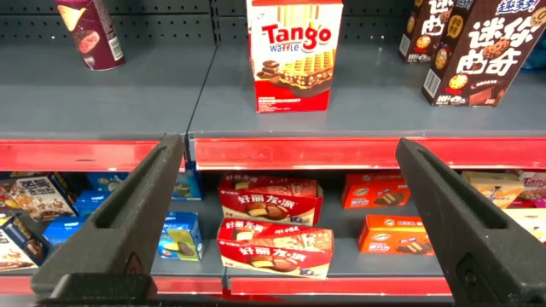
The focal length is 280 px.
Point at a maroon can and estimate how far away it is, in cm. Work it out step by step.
Location: (84, 13)
Opposite edges: (74, 39), (111, 20)
Apparent size = √((111 − 74)² + (39 − 20)²) = 42 px
Real size ≈ 6.6 cm
Depth = focal length × real size ÷ apparent size = 280 × 6.6 ÷ 42 = 44.0 cm
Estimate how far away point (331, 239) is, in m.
0.53
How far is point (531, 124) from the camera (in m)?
0.34
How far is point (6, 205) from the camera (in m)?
0.61
